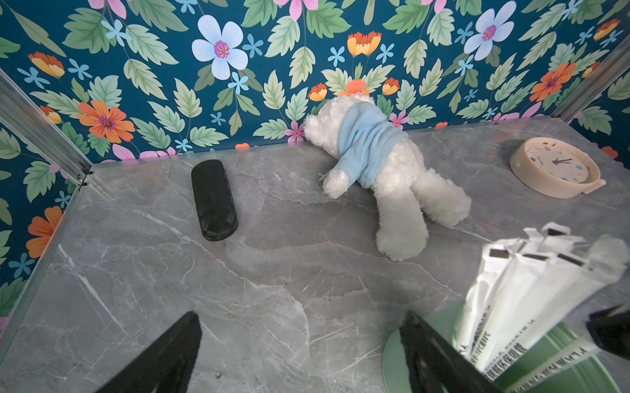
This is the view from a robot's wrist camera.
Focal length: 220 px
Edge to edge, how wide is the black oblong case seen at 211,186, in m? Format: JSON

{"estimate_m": 0.060}

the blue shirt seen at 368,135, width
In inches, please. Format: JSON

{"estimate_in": 3.7}

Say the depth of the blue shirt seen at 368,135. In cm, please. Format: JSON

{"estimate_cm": 36.1}

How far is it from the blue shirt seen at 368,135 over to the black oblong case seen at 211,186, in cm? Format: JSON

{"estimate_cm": 28.3}

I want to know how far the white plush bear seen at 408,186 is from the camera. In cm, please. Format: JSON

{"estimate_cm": 34.7}

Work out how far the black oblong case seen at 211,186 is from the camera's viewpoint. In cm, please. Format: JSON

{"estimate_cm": 39.1}

